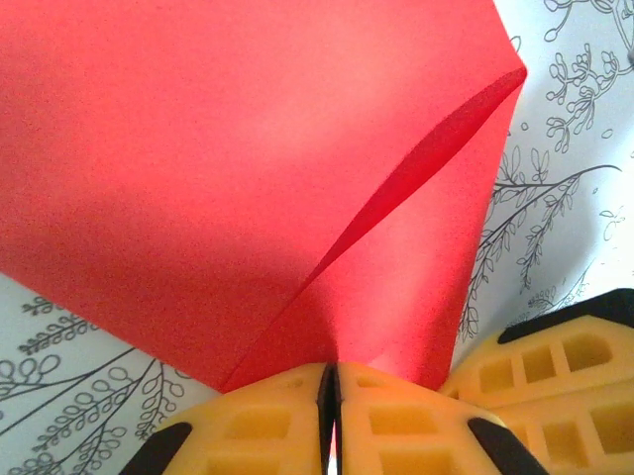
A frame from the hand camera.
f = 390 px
(1) how far past the red paper near [228, 188] is pixel [567, 182], depth-wise
(1) 39 mm
(2) 26 mm
(3) 57 mm
(4) 18 mm
Solution: 3
(2) Verify: pixel [223, 282] has smaller depth from the camera than pixel [559, 277].
(1) Yes
(2) No
Solution: 1
(3) In this photo, does pixel [517, 258] lie less than 200 mm from the point the shot was taken from?
(1) No
(2) Yes
Solution: 2
(4) What's the spatial distance between the red paper near [228, 188] and pixel [405, 416]?
(1) 52 mm
(2) 108 mm
Solution: 1
(5) From the camera, how far is pixel [612, 124]?
(1) 131 mm
(2) 68 mm
Solution: 1
